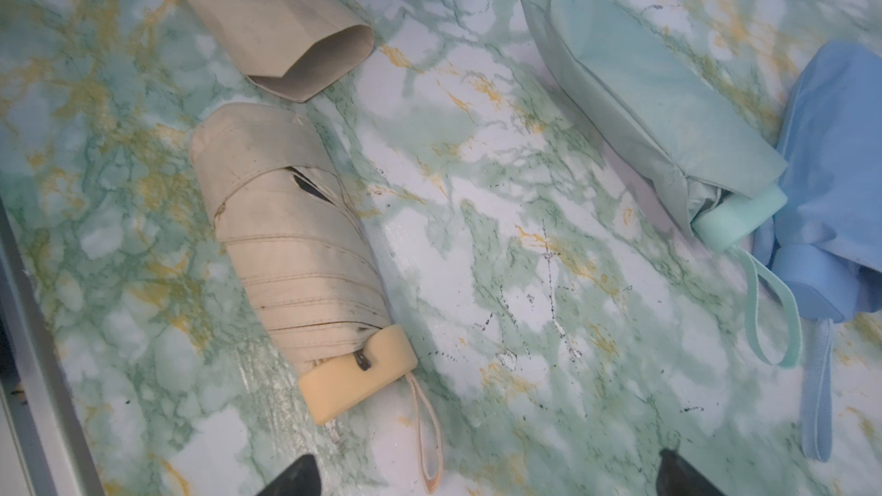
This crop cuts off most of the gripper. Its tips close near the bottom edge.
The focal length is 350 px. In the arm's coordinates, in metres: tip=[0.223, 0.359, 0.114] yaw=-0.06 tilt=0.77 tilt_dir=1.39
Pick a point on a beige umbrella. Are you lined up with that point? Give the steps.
Beige umbrella: at (286, 223)
Where the gripper would land, going straight down: (459, 433)
Error right in the image ≈ -0.087 m
Error up in the image ≈ 0.090 m
Image right, in the arm's axes = (cos(yaw), sin(yaw)) = (cos(-0.06), sin(-0.06)) = (0.998, -0.060)
Image up, in the arm's axes = (-sin(yaw), cos(yaw)) = (0.060, 0.998)
Move = error right × image right + error up × image up = -0.087 × (0.998, -0.060) + 0.090 × (0.060, 0.998) = (-0.081, 0.095) m
Target = tip + move = (0.223, 0.359) + (-0.081, 0.095) = (0.142, 0.454) m
Distance to move = √((-0.081)² + 0.095²) = 0.125 m
Lined up (within 0.02 m)? 0.125 ≥ 0.02, so no
